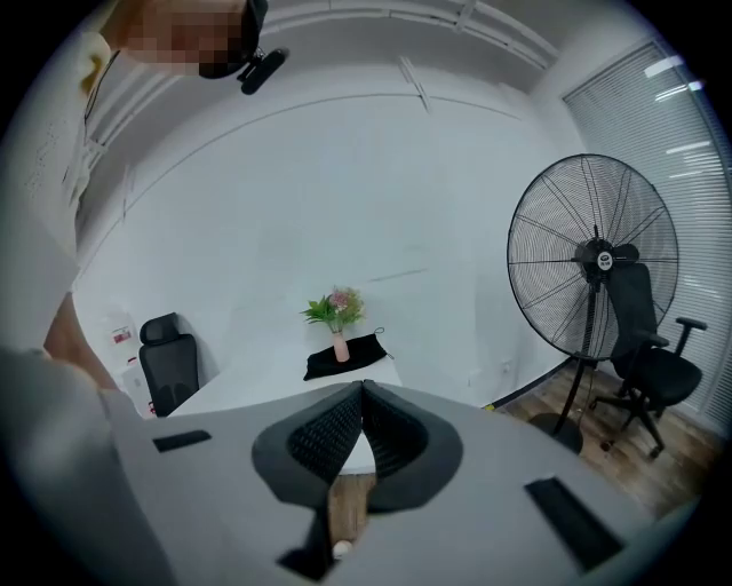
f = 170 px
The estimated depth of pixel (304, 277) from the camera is 0.764 metres.
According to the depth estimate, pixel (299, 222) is 0.733 metres from the camera.
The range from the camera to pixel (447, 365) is 0.848 metres.
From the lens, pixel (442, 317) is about 0.816 metres away.
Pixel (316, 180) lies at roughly 0.712 metres from the camera.
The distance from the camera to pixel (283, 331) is 0.785 metres.
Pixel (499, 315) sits 0.833 metres from the camera.
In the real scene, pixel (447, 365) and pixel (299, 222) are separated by 1.043 metres, point to point.
